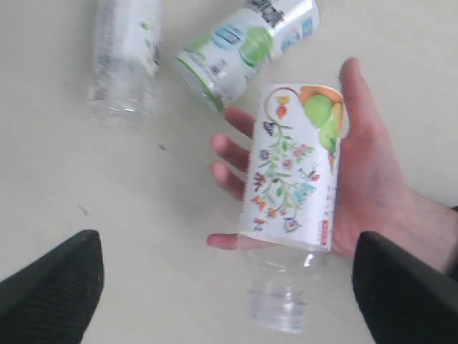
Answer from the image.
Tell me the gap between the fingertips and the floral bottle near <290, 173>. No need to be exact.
The fingertips are 4 in from the floral bottle near <290, 173>.

